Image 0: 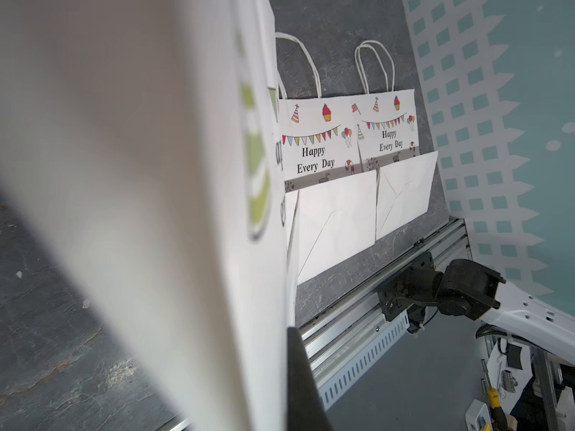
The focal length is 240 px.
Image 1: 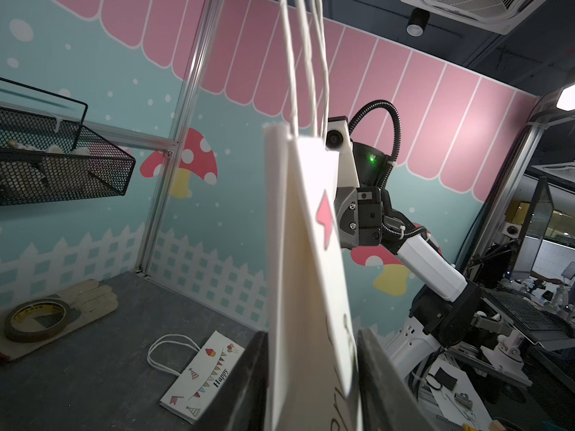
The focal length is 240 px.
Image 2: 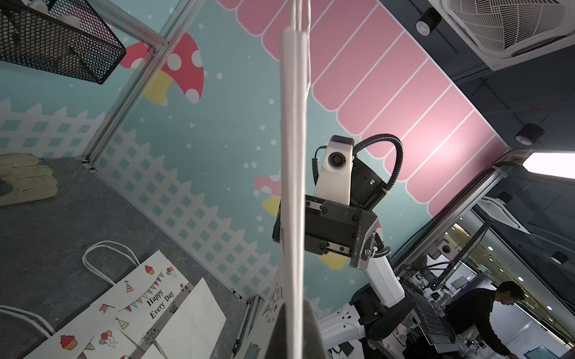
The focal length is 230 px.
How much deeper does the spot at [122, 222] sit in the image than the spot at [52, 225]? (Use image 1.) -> roughly 7.2 inches
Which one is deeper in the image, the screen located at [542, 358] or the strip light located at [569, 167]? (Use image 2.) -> the screen
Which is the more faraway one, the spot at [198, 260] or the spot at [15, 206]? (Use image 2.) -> the spot at [198, 260]
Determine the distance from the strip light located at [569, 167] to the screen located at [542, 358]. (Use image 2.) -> roughly 126.0 inches
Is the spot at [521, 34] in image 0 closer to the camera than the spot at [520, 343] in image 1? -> yes
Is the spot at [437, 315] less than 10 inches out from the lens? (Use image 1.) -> no
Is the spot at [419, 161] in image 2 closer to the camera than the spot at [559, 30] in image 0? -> no
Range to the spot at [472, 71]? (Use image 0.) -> roughly 23.8 inches
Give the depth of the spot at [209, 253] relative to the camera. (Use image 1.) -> roughly 35.2 inches
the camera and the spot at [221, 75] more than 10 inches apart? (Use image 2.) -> yes
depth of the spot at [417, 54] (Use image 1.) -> roughly 25.8 inches
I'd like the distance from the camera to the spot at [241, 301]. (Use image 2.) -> roughly 30.5 inches
